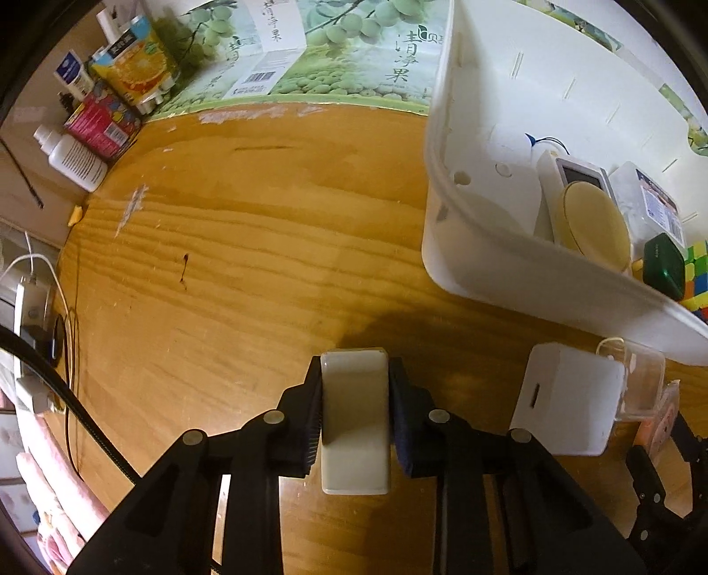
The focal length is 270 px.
<question>How far apart are point (145, 381) and point (417, 335) in real space, point to point, in cm?</question>
<answer>Approximately 19.1 cm.</answer>
<question>What's the distance from my viewpoint to point (243, 192), in cm?</question>
<answer>The depth is 16.7 cm.</answer>
<question>Report the depth value at point (252, 227). I need it in cm.</question>
<answer>Point (252, 227) sits about 16.0 cm away.</answer>
